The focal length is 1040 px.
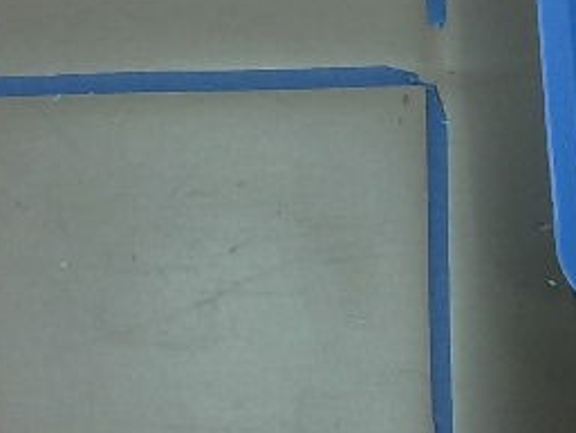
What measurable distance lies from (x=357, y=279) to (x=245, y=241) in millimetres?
58

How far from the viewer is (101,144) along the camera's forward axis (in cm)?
52.6

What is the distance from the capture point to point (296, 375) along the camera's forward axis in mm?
525

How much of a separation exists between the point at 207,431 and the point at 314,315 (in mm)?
81

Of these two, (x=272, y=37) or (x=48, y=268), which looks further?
(x=48, y=268)

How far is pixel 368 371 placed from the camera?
20.39 inches

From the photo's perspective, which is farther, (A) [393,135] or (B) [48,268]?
(B) [48,268]

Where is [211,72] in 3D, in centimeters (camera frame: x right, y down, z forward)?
(-3.7, -7.0, 51.2)

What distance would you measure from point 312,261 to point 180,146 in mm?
86

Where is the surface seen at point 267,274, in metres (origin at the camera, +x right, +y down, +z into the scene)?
(-0.009, 0.028, 0.520)

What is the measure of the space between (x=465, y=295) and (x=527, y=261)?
0.035 meters

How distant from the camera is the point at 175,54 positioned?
514mm

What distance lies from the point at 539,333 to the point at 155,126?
21.3 centimetres

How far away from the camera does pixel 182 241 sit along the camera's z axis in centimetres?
52.5

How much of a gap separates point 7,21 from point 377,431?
273 mm

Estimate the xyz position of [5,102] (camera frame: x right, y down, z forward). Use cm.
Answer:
(-13.9, -5.7, 53.2)

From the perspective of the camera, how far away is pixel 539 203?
0.492 m

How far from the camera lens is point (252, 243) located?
1.705 feet

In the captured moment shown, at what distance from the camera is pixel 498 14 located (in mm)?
484

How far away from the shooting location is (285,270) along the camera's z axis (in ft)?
1.701
